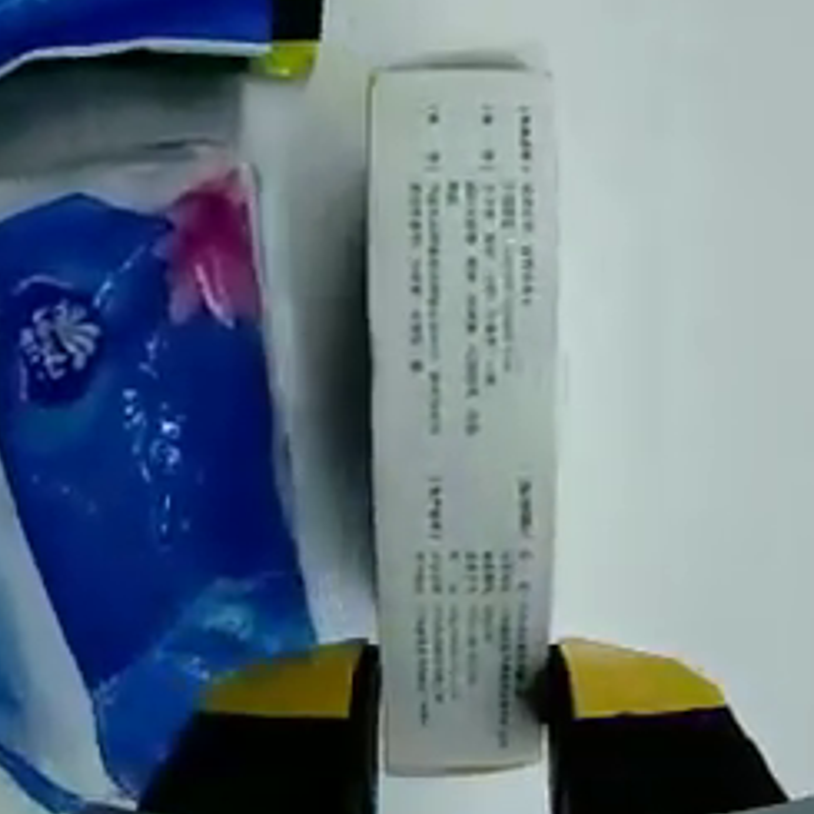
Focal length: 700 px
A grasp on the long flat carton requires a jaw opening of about 0.026 m.
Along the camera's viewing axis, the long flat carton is 0.101 m out.
